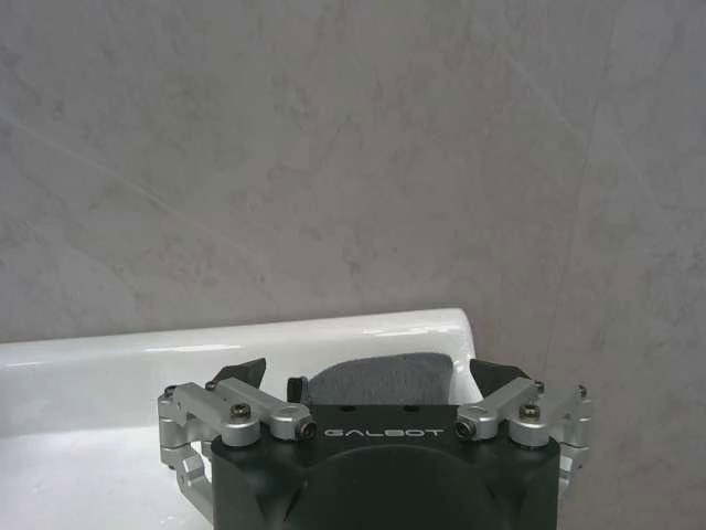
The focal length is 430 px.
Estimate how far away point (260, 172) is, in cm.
27.1
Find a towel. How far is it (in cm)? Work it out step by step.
Position in the image: (381, 379)
Edges: (312, 378), (452, 378)
Apparent size = 452 - 312 = 140 px
True size ≈ 9.4 cm
Distance = focal length * true size / apparent size = 430 * 9.4 / 140 = 28.9 cm
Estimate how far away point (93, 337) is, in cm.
32.0
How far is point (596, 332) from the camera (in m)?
0.352
